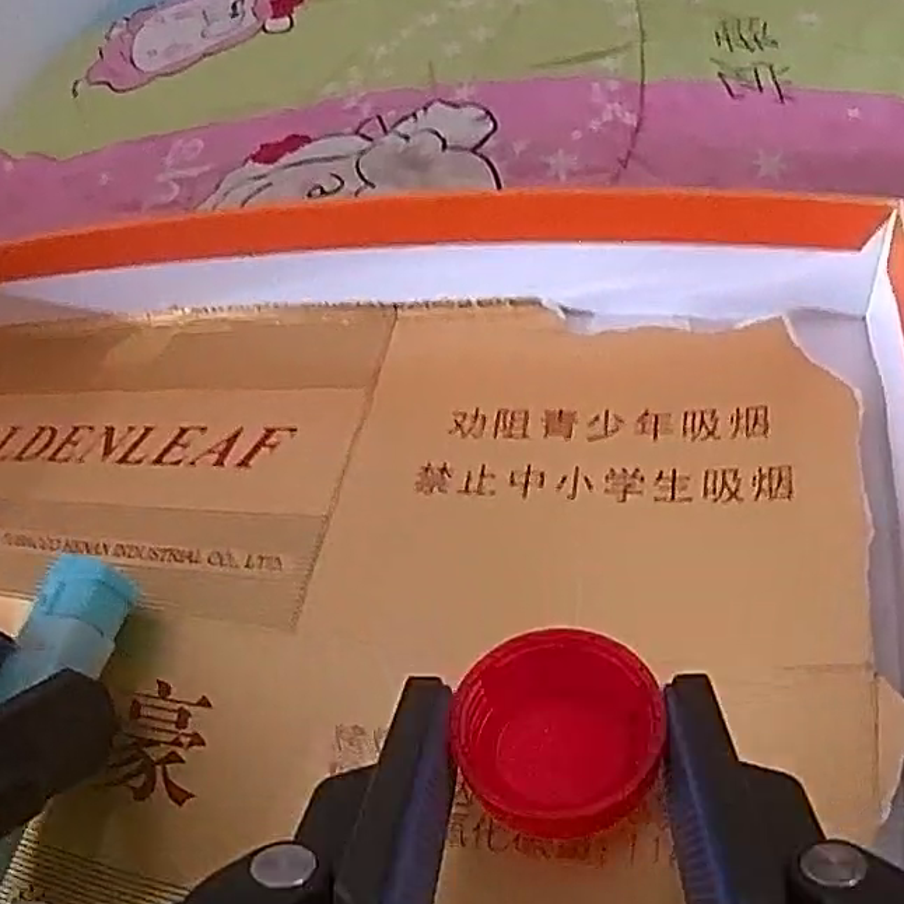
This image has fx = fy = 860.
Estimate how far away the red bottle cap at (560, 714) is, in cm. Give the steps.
Actual span ~ 3.3 cm
Edges: (538, 850), (575, 627)
Span in pixels = sqrt((575 - 538)**2 + (850 - 627)**2) = 226 px
Depth = focal length * actual span / span in pixels = 860 * 3.3 / 226 = 12.6 cm
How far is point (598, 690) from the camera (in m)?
0.122
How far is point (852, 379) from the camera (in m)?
0.169
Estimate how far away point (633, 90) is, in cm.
24.9
